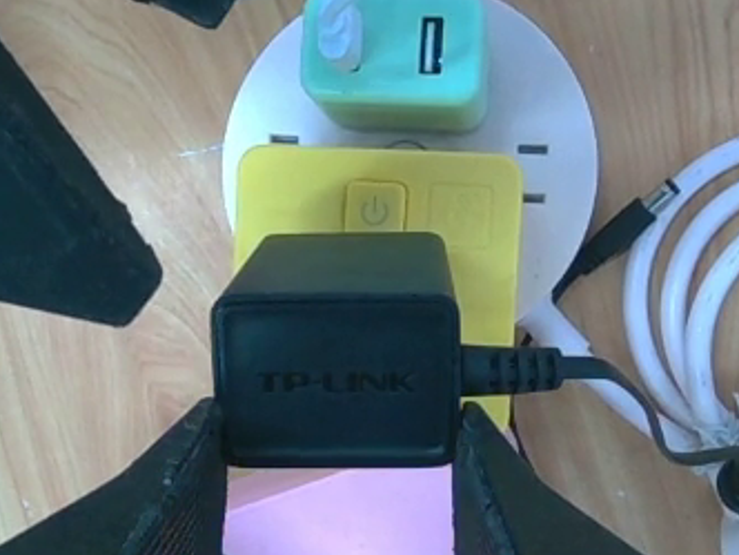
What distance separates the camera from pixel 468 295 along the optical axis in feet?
0.63

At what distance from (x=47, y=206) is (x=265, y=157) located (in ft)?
0.34

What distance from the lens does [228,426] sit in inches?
5.27

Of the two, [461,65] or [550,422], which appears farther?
[550,422]

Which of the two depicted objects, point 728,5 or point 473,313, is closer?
point 473,313

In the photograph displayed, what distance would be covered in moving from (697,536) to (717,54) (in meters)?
0.14

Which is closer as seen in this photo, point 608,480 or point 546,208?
point 546,208

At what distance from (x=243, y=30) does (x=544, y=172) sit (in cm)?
10.4

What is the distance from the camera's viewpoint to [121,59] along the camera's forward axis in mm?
296

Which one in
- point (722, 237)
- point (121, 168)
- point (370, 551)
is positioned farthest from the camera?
point (121, 168)

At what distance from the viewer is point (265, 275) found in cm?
14.6

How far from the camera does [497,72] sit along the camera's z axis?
0.25 metres

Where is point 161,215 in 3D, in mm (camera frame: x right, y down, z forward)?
(-64, -19, 295)

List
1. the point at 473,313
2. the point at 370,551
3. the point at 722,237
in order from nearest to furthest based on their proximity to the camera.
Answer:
the point at 473,313, the point at 370,551, the point at 722,237

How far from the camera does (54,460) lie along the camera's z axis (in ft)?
0.98

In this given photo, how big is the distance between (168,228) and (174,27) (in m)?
0.06

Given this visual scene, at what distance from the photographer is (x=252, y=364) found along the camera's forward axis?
0.14m

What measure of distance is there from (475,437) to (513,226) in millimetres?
79

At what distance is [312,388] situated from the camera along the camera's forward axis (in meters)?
0.13

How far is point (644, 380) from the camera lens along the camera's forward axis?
0.27 m

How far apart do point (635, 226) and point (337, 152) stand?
107mm

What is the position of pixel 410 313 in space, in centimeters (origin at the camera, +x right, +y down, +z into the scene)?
(0.6, 0.5, 13.3)

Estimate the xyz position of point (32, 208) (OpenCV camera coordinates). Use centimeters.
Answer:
(-3.4, -0.7, 9.6)
